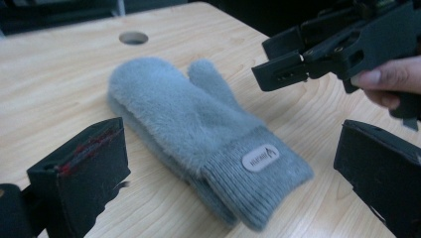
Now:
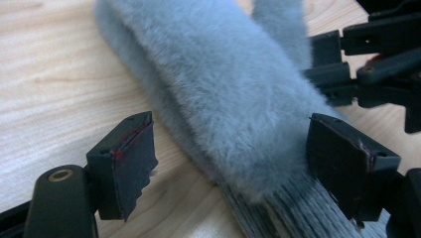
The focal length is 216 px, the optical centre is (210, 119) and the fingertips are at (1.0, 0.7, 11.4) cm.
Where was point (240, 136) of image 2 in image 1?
[185, 141]
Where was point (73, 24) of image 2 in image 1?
[95, 109]
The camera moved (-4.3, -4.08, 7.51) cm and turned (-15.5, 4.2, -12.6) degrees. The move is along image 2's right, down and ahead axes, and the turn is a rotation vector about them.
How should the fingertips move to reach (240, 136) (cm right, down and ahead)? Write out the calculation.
In image 1: (185, 141)
Lens distortion: small
With the camera's turn undone = (185, 141) rotated by (15.5, -4.2, 12.6) degrees = (171, 75)
Parallax in x = 171 - 240 = -69 px
Pixels from centre = 171 - 210 = -39 px
Depth = (focal length * move right - pixels from centre * move ahead) / parallax = (216 * (-4.3) - (-39) * 7.51) / (-69) = (-928.8 - (-292.89)) / (-69) = -635.91 / (-69) = 9.2 cm
Right of the camera = (x - centre x) * depth / focal length = (240 - 210) * 9.2 / 216 = 1.3 cm
Down from the camera = (y - centre y) * depth / focal length = (136 - 119) * 9.2 / 216 = 0.7 cm
From the fingertips = (right, down, depth) - fingertips = (1.3, 0.7, 9.2) - (1.0, 0.7, 11.4) = (0.3, 0.0, -2.2) cm
Would the fingertips close on that exact spot? yes
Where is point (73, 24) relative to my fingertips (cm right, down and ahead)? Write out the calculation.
In image 1: (95, 109)
Lens distortion: small
With the camera's turn undone = (95, 109) rotated by (15.5, -4.2, 12.6) degrees = (77, 16)
Parallax in y = 16 - 24 = -8 px, too small to triangulate
Estimated depth ≈ 15.4 cm
Right of the camera = (x - centre x) * depth / focal length = (73 - 210) * 15.4 / 216 = -9.8 cm
Down from the camera = (y - centre y) * depth / focal length = (24 - 119) * 15.4 / 216 = -6.8 cm
From the fingertips = (right, down, depth) - fingertips = (-9.8, -6.8, 15.4) - (1.0, 0.7, 11.4) = (-10.8, -7.5, 4.0) cm
Would the fingertips close on that exact spot? no
